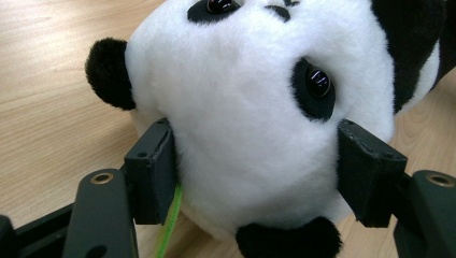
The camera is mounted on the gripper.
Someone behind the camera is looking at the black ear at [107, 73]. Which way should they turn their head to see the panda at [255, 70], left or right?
right
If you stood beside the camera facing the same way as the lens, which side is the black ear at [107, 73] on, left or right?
left
